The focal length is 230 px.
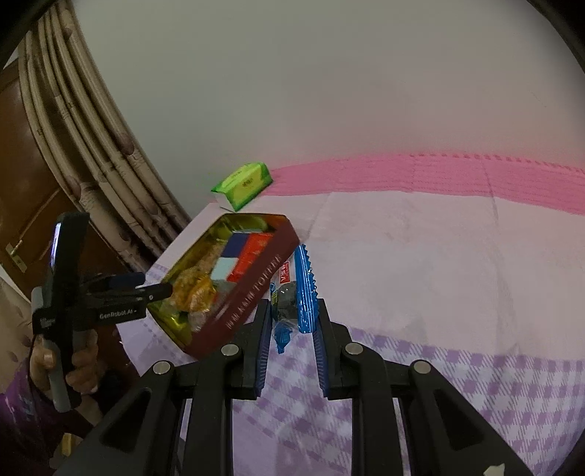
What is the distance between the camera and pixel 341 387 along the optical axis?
0.063m

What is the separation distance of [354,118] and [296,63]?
0.584 ft

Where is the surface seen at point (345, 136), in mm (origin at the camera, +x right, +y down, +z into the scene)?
(120, -232, 476)

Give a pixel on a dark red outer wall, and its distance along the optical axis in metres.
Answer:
[256, 289], 0.286 metres

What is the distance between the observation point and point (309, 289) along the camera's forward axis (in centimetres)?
11.3

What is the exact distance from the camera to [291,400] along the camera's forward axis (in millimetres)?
177

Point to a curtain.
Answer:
(90, 145)

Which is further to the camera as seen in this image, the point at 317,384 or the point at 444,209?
the point at 444,209

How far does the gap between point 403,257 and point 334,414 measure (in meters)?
0.191

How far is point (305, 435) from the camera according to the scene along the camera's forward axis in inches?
5.70

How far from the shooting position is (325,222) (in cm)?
36.5

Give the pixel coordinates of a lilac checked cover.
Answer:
(459, 385)

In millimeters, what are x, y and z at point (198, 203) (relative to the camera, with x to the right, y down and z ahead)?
(-445, -164, 1011)

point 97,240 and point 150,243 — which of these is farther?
point 150,243

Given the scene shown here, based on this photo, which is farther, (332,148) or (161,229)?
(161,229)

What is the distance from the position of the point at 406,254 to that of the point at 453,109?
1.055 ft

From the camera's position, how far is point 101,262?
80.9 cm

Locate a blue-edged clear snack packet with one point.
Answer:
(306, 289)

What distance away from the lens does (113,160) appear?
0.784 m

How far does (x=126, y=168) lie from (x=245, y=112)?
731 mm

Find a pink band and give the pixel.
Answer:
(441, 174)

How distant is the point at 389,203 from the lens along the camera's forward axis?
1.103ft
